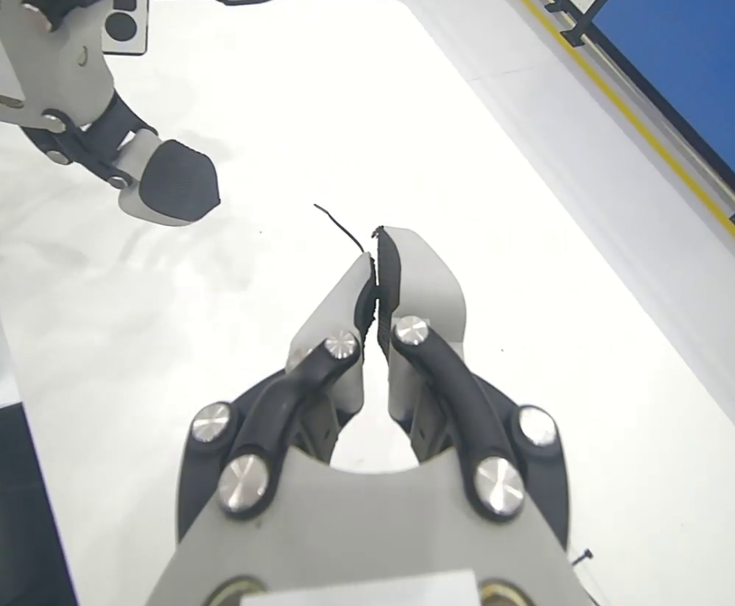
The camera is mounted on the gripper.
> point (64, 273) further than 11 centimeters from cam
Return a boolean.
true
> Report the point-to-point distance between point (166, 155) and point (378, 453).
26.7 centimeters
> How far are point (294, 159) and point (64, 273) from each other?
22.7 centimeters
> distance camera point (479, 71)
144.9 centimeters
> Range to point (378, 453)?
29.7 centimeters
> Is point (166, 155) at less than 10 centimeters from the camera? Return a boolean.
false
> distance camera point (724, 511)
36.0 centimeters
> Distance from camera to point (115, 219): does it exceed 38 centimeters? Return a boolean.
false
